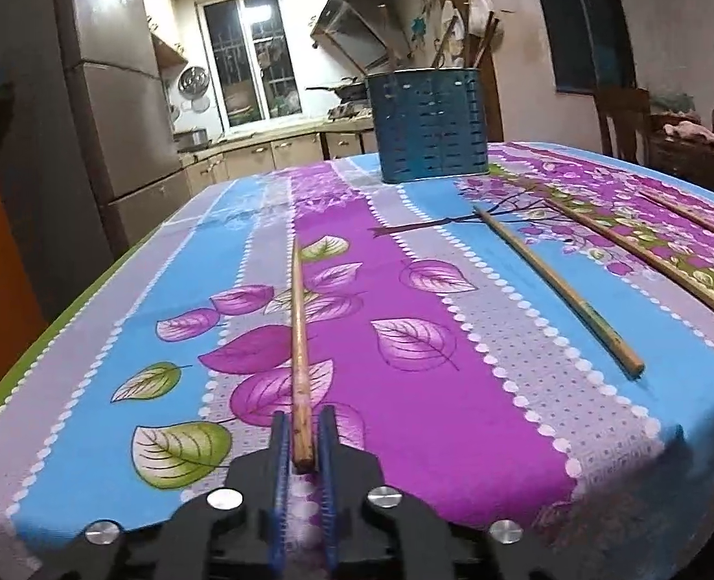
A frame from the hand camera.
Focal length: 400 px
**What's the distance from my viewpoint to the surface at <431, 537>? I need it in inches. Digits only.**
2.5

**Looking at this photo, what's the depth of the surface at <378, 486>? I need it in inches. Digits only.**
3.4

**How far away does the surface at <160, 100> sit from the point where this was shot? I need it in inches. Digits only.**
43.8

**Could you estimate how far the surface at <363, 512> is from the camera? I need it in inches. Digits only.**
2.9

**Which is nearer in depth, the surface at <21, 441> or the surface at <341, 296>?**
surface at <21, 441>

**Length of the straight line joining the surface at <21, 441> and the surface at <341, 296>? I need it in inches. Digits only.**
7.5

